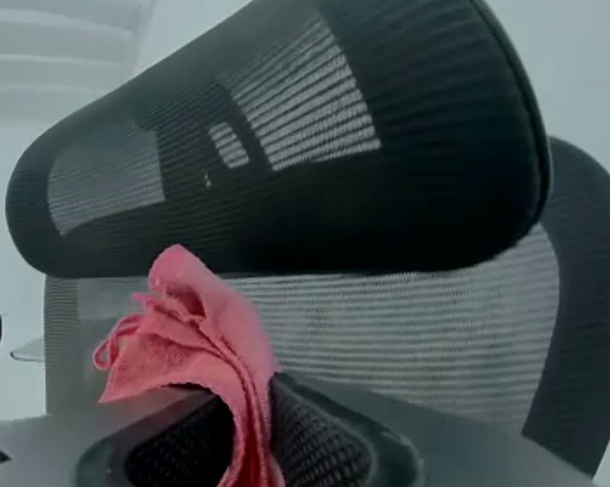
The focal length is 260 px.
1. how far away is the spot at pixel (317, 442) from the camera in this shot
2.9in.
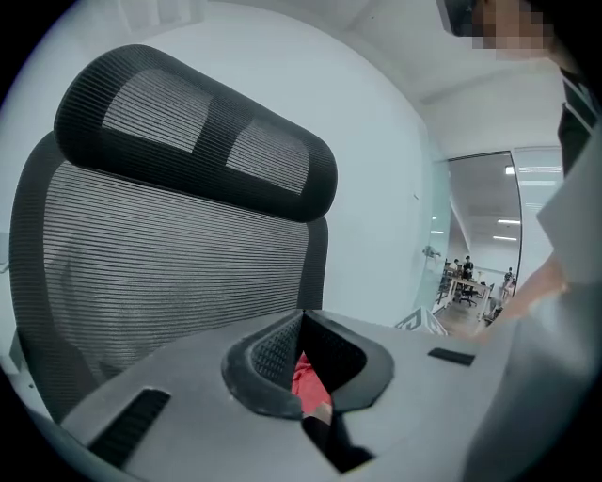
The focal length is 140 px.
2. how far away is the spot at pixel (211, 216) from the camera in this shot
6.4in.
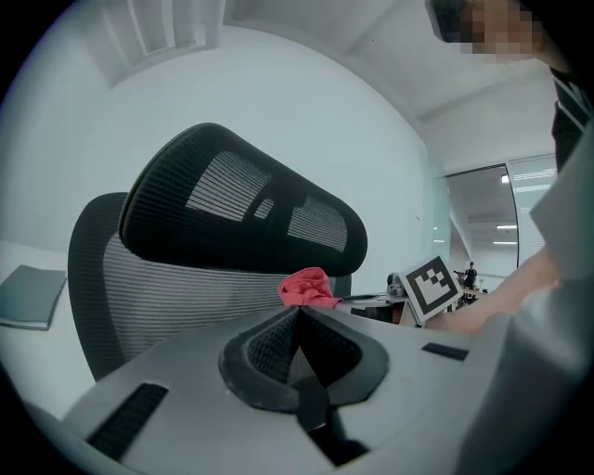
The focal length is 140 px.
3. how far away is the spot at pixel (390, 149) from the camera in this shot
32.5in.
